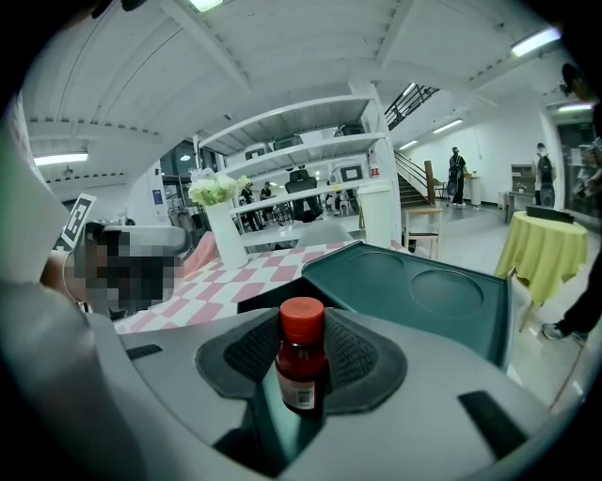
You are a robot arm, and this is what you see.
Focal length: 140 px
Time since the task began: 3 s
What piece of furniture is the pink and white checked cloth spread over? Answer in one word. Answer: Table
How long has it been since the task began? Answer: 3 seconds
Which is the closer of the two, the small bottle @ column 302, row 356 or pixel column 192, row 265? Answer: The small bottle @ column 302, row 356
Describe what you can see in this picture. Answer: A gripper holds a small bottle with a red cap in front of a dark green tray and a checked tablecloth, with a white vase of flowers, shelves and people in a large room behind.
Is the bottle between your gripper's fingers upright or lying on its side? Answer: It is upright.
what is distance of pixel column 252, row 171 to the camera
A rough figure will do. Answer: 5 ft
